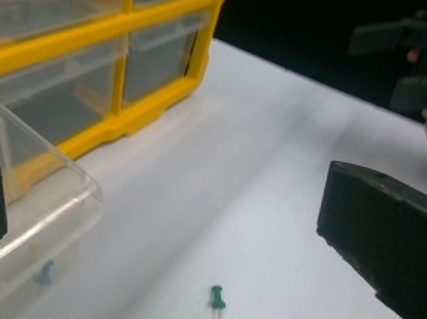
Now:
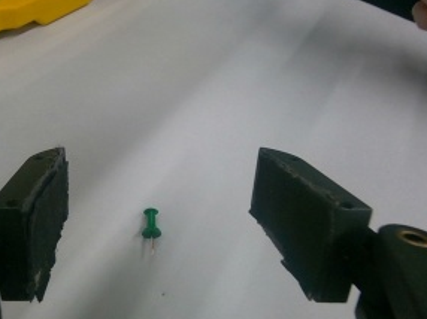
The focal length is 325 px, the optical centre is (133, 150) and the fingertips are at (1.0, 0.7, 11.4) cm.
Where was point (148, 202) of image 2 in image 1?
[214, 280]
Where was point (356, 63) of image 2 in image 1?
[381, 164]
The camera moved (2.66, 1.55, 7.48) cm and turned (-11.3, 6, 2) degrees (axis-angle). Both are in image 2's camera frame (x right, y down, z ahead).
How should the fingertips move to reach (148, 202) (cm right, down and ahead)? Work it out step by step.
In image 1: (214, 280)
Lens distortion: small
With the camera's turn undone = (214, 280) rotated by (11.3, -6, -2) degrees = (178, 206)
Disparity in x = 178 - 148 = 30 px
Pixels from centre = 178 - 133 = 45 px
Depth = (focal length · move right - pixels from centre · move ahead) / disparity = (325 · 2.66 - 45 · 7.48) / 30 = (864.5 - 336.6) / 30 = 527.9 / 30 = 17.6 cm
Right of the camera = (x - centre x) · depth / focal length = (148 - 133) · 17.6 / 325 = 0.8 cm
Down from the camera = (y - centre y) · depth / focal length = (202 - 150) · 17.6 / 325 = 2.8 cm
Offset = (right, down, depth) - fingertips = (0.8, 2.8, 17.6) - (1.0, 0.7, 11.4) = (-0.2, 2.1, 6.2) cm
Between the fingers? no
